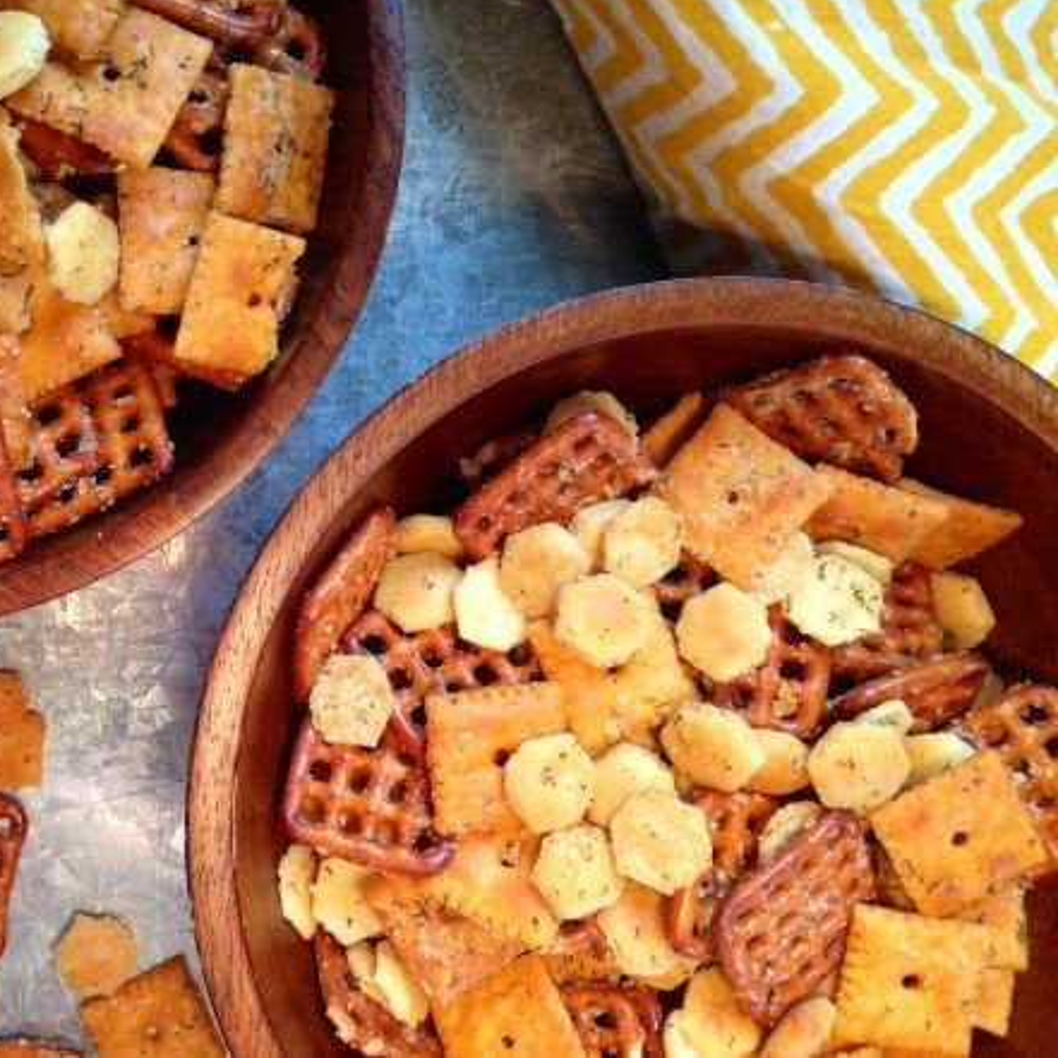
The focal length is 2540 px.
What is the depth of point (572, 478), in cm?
41.0
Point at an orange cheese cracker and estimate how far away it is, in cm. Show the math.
Pixel: (958, 836)
Edge pixels: (896, 869), (1020, 802)
Apparent size = sqrt((1020 - 896)**2 + (869 - 802)**2) = 141 px
Real size ~ 2.2 cm
Distance = focal length * real size / apparent size = 2540 * 2.2 / 141 = 39.6 cm
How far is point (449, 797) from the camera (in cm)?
39.9
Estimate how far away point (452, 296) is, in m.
0.464
